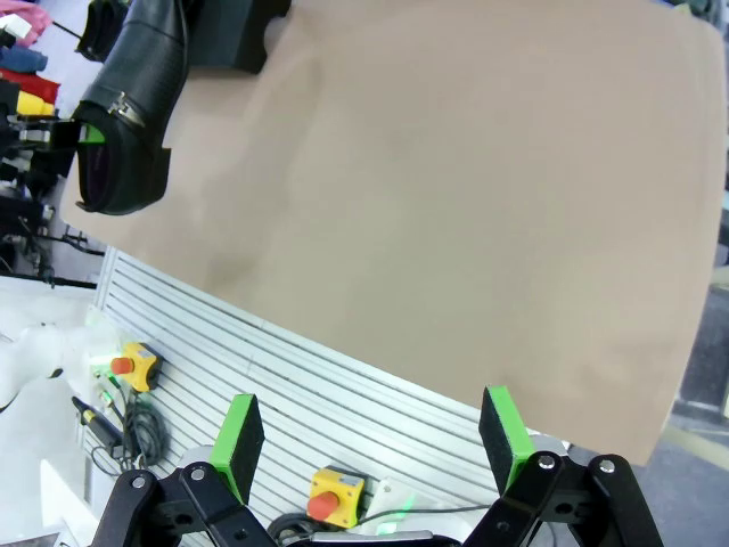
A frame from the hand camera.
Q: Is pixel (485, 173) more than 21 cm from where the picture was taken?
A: Yes.
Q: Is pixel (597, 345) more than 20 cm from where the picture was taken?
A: Yes.
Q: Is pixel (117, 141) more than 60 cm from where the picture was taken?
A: No.
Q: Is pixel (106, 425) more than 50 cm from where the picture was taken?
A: Yes.
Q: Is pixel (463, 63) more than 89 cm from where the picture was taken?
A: No.
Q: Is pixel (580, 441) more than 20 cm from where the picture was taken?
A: Yes.
